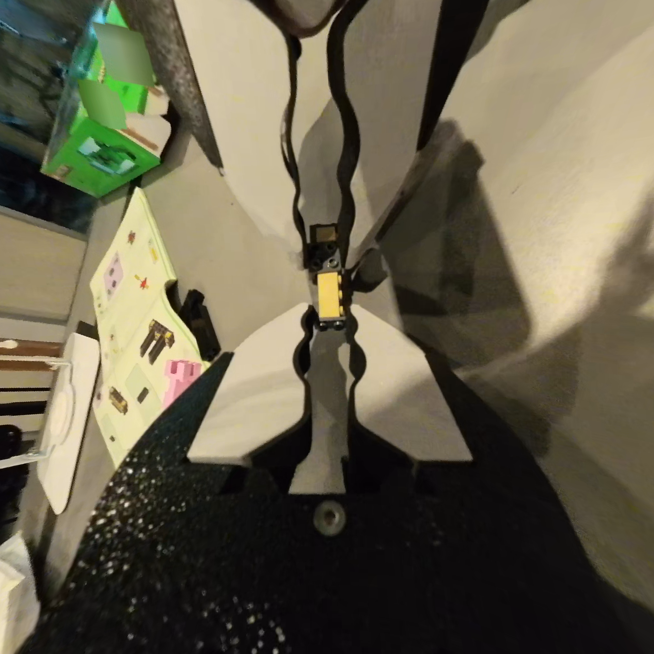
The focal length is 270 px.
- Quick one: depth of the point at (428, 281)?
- About 131 millimeters from the camera.
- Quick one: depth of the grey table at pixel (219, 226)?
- About 247 millimeters from the camera.
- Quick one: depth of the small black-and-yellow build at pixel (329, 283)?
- About 132 millimeters from the camera.
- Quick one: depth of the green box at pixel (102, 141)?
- About 319 millimeters from the camera.
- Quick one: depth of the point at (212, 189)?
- About 265 millimeters from the camera.
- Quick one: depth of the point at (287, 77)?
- About 79 millimeters from the camera.
